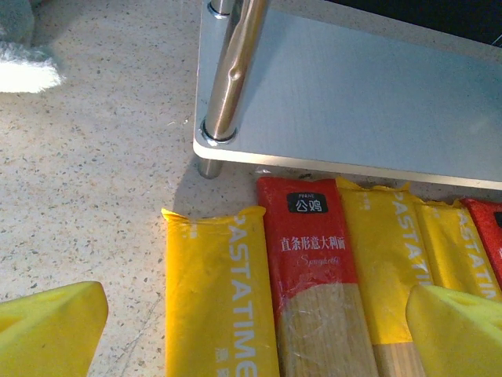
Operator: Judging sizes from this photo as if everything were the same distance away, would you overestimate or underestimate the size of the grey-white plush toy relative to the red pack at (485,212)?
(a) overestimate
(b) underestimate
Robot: a
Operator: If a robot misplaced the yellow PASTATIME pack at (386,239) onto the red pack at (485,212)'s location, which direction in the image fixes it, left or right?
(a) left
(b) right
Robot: a
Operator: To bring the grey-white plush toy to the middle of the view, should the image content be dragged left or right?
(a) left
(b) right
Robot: b
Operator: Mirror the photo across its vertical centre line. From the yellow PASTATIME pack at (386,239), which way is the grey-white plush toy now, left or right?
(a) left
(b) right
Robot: b
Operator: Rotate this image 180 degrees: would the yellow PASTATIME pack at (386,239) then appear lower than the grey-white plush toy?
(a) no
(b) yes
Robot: a
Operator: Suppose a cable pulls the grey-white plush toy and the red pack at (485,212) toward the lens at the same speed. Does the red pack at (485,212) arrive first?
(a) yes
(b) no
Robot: b
